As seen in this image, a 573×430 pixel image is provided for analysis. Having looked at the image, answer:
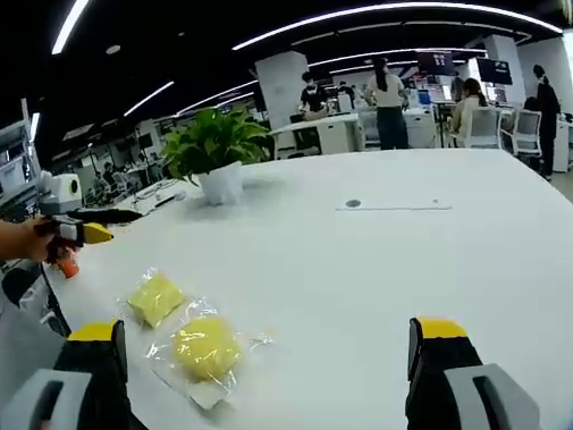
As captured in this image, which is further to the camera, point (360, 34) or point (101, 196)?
point (101, 196)

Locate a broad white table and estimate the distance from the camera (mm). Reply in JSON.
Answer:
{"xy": [447, 256], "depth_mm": 326}

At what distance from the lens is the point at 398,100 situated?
2.224m

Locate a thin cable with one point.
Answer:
[393, 207]

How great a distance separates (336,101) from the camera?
4.698 m

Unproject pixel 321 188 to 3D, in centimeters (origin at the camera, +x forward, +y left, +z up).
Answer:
(75.1, -11.2, 8.3)

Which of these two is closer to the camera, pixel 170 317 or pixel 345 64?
pixel 170 317

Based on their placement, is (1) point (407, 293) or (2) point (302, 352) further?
(1) point (407, 293)

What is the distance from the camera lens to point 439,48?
12.685 feet

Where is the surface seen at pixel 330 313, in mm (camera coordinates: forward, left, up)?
(296, -61, -131)

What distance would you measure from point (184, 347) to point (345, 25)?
535.0 cm

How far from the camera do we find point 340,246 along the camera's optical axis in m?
0.434

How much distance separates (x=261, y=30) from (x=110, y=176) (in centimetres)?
498.4

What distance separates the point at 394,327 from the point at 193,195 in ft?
3.323

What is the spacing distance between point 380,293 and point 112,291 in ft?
1.829

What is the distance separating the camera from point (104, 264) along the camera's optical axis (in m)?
0.574

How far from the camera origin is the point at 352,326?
0.267 meters

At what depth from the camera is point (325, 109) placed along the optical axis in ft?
12.372

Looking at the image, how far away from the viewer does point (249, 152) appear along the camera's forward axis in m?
0.782
